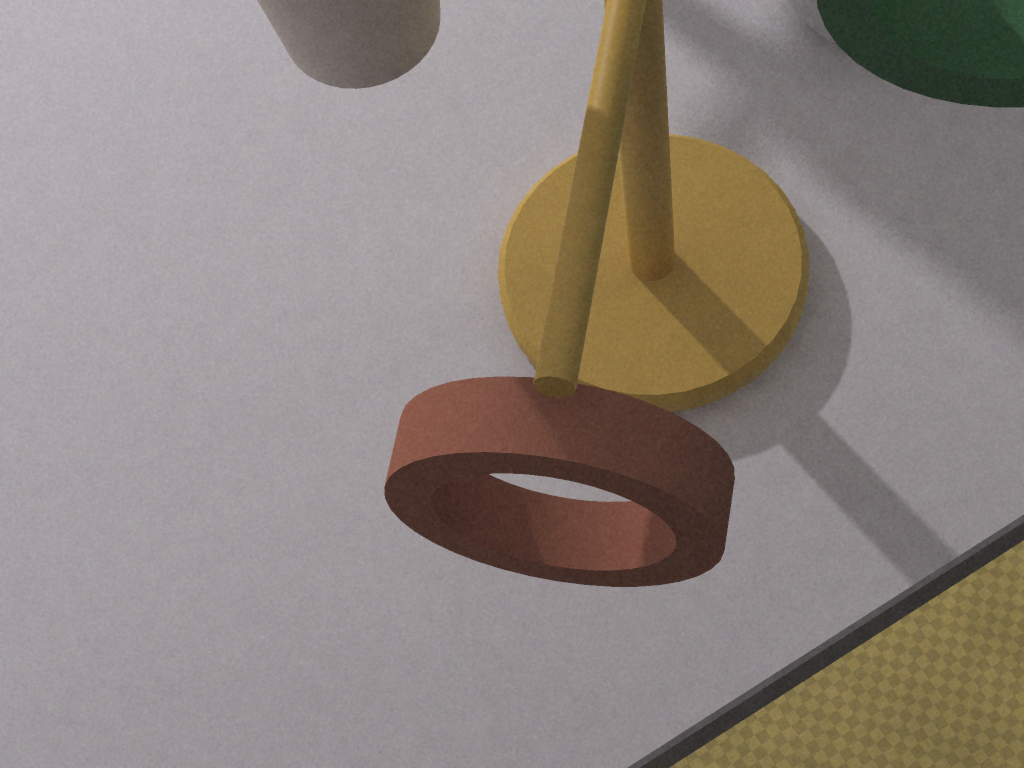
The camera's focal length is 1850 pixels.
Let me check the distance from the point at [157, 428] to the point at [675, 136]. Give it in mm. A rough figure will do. 246
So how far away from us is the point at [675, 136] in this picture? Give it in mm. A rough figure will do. 774
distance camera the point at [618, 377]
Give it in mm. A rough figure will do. 728
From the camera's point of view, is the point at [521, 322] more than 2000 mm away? No
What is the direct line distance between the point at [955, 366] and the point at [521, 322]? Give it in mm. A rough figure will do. 172
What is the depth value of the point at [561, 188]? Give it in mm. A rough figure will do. 769
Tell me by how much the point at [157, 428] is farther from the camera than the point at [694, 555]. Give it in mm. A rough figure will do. 187
